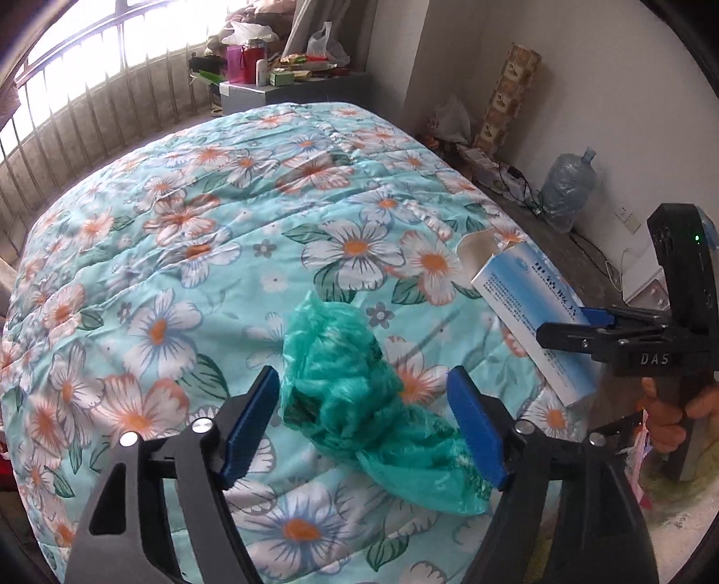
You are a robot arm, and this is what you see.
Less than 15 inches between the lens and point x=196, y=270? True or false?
True.
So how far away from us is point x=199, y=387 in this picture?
133 millimetres.
